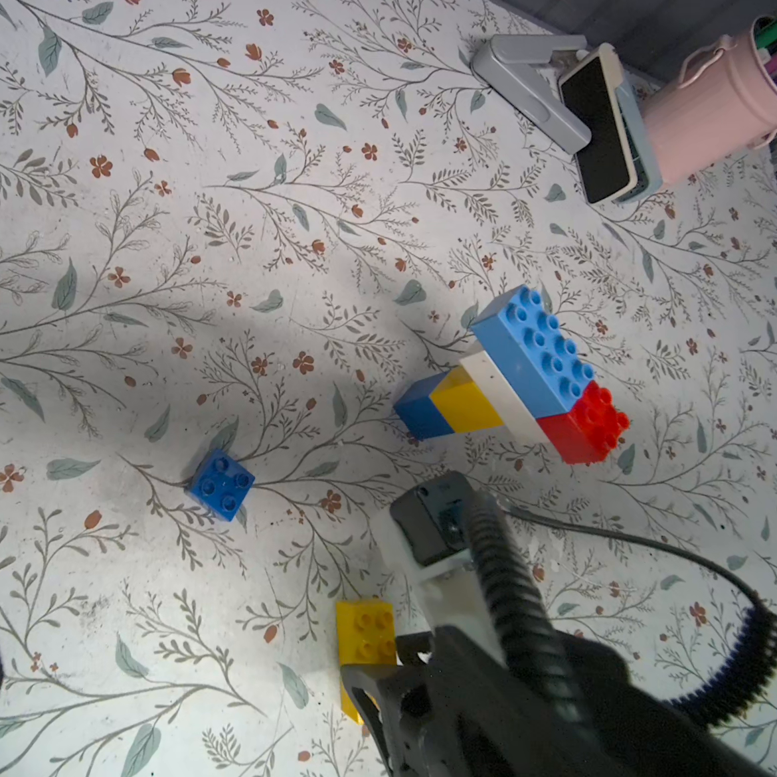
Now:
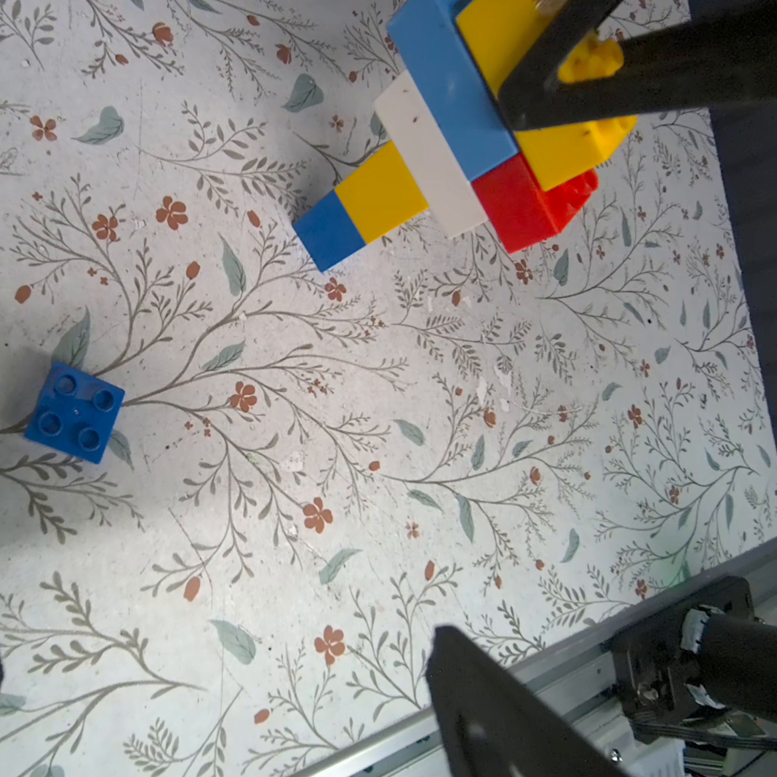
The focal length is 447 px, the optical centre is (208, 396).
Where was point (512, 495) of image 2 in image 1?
hidden
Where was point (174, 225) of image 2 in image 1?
[303, 371]
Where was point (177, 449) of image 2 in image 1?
[278, 527]
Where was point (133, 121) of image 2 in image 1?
[289, 300]
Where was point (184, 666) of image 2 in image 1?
[254, 691]
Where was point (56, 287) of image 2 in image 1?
[222, 398]
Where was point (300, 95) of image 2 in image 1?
[408, 294]
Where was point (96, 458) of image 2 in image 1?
[229, 518]
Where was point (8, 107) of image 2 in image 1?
[216, 284]
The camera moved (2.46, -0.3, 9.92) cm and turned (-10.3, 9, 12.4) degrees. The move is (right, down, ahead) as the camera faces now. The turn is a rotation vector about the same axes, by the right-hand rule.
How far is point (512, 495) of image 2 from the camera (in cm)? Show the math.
In image 1: hidden, so can't triangulate
Depth ≈ 30.6 cm
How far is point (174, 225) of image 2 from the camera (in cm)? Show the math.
In image 1: (303, 371)
Lens distortion: small, but non-square pixels can throw off triangulation
Depth ≈ 22.9 cm
